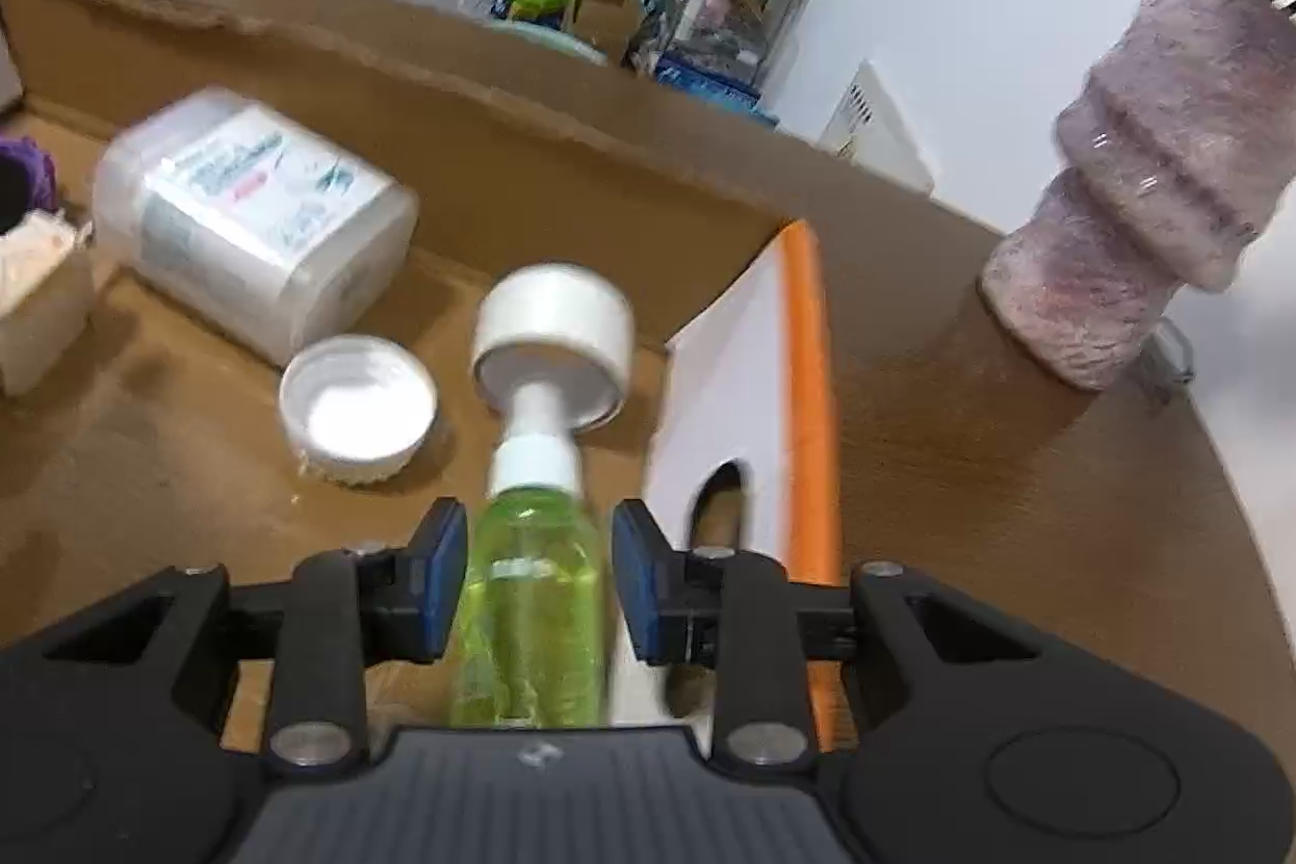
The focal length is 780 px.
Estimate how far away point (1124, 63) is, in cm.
29.2
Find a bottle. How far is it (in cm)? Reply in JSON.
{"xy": [537, 597], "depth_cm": 15.6}
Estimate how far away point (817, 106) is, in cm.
140.0
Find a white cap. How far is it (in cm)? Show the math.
Pixel: (551, 347)
Edges: (473, 334), (632, 356)
Apparent span = √((632 - 473)² + (356 - 334)²) = 161 px
Physical span ≈ 4.3 cm
Distance from the camera = focal length · physical span / apparent span = 780 · 4.3 / 161 = 20.8 cm
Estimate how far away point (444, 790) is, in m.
0.050
